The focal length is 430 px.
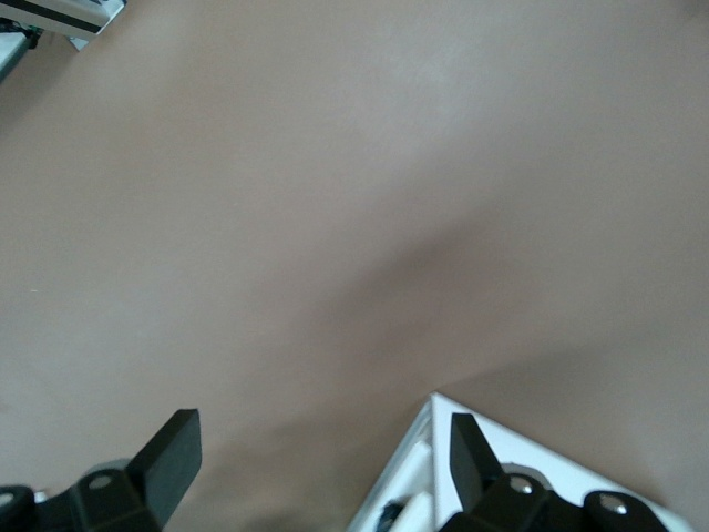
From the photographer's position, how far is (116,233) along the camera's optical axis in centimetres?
53.6

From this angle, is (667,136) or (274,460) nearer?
(667,136)

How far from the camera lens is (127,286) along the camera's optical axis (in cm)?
55.5

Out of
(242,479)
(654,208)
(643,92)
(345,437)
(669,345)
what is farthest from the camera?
(242,479)

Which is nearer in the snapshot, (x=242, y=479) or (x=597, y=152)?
(x=597, y=152)

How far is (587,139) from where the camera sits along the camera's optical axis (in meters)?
0.43

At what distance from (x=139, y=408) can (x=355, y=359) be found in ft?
1.08

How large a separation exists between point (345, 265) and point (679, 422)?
0.44m

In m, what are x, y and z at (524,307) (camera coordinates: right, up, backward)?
(0.191, -0.045, -0.488)

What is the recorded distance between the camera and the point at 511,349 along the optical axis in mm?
505

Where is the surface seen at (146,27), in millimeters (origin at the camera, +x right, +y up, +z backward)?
(-227, 260, -459)

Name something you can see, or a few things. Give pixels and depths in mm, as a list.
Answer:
- cabinet (554, 459): 514 mm

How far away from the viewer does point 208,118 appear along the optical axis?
47.7 cm

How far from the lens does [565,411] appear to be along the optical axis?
0.52 m

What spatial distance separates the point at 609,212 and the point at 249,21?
425mm

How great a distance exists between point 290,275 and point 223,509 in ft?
1.31

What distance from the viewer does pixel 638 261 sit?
45.5cm

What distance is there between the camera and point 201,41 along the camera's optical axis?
0.46 m
